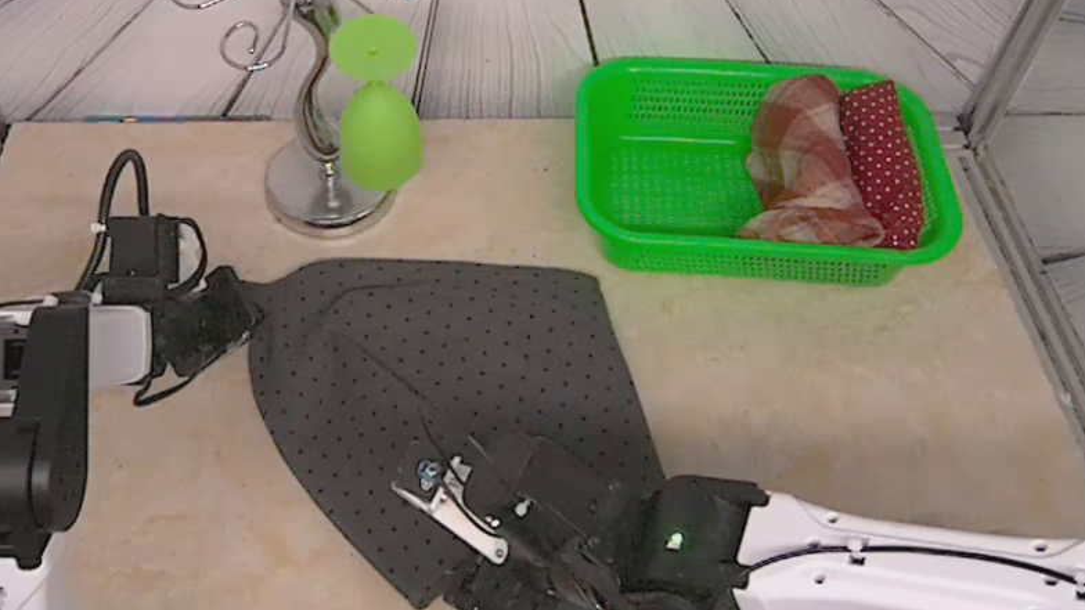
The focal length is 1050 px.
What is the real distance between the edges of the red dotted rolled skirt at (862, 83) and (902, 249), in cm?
20.8
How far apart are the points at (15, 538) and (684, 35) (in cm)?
88.5
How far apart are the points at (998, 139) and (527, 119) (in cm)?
56.3
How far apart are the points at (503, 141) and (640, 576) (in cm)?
71.8
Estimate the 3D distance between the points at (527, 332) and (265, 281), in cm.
28.0
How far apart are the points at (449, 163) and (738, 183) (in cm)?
32.8
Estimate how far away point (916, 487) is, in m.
0.941
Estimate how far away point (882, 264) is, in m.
1.030
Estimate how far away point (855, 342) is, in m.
1.041
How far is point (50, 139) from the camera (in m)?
1.251
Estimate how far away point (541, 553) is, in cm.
59.8
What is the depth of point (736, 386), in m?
1.009
